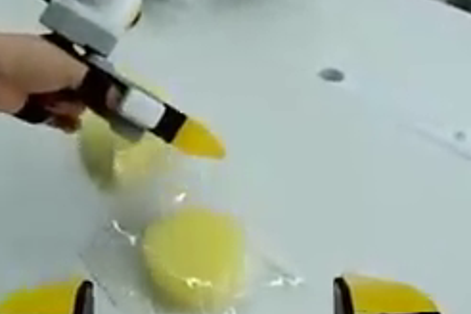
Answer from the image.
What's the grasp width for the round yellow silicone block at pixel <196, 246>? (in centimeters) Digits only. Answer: 7.6
